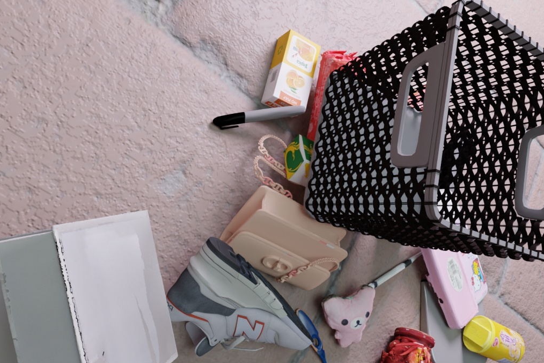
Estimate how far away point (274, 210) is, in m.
0.682
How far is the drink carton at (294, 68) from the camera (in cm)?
76.8
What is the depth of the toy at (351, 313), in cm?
78.1
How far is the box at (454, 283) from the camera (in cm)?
92.2
